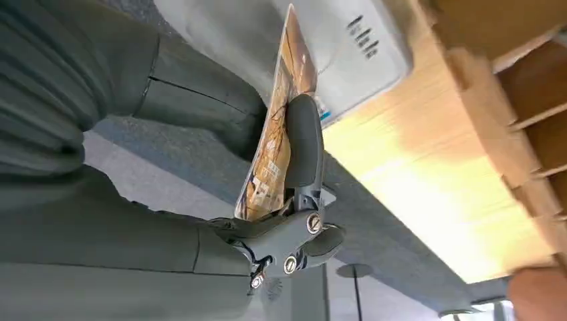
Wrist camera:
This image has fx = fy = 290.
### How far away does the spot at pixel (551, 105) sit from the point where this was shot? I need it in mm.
109

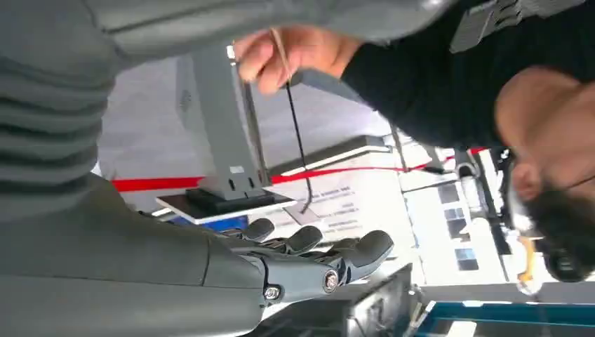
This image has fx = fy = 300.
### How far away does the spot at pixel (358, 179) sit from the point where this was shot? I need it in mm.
5127

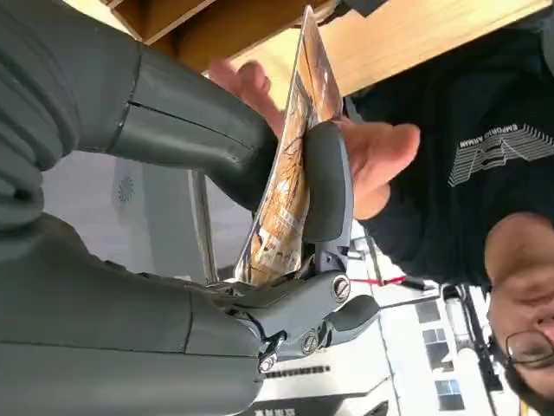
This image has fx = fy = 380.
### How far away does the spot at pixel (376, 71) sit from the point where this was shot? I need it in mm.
519

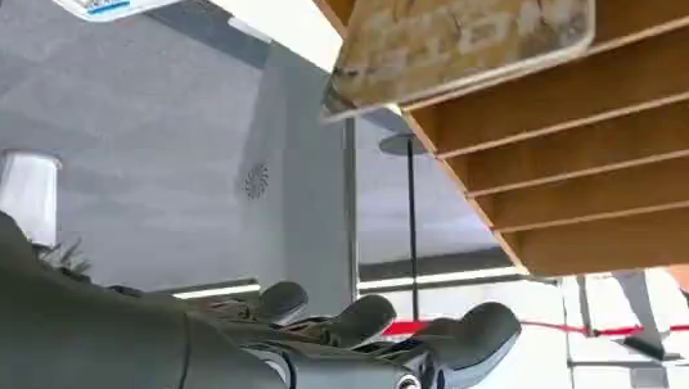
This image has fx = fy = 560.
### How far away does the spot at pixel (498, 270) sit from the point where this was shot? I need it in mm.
5065

